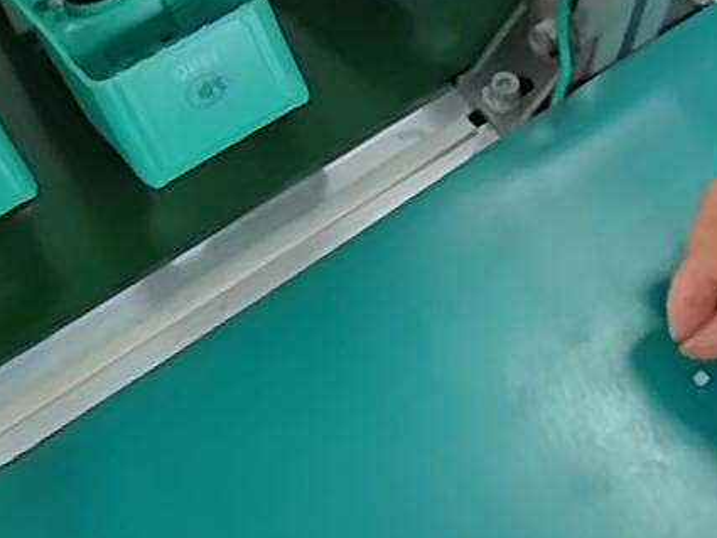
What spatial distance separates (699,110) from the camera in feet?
1.43

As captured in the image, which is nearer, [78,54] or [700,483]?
[700,483]

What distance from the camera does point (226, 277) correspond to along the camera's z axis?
40.4cm

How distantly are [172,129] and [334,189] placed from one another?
7.3 centimetres

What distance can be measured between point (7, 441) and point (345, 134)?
0.622 ft

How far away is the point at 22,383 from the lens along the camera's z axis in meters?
0.38

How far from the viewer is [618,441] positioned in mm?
365

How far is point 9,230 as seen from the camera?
16.06 inches

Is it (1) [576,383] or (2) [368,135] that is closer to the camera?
(1) [576,383]

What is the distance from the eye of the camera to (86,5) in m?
0.45

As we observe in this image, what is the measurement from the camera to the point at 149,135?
38.9 centimetres

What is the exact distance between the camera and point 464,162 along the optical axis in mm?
426

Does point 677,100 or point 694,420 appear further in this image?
point 677,100

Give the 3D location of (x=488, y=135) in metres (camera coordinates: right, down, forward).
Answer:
(0.055, -0.056, 0.431)

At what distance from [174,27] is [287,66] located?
0.226 feet

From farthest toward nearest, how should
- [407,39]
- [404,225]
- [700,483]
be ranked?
[407,39] > [404,225] > [700,483]

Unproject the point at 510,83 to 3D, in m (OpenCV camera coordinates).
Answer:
(0.064, -0.078, 0.431)

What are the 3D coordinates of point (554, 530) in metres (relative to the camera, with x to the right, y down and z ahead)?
(0.067, 0.090, 0.353)

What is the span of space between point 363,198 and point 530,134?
2.89 inches

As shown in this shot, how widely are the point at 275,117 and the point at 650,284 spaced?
0.16 m

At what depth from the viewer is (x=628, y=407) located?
0.37 meters

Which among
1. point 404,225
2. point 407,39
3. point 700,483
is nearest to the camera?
point 700,483

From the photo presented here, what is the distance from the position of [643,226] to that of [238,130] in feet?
0.54
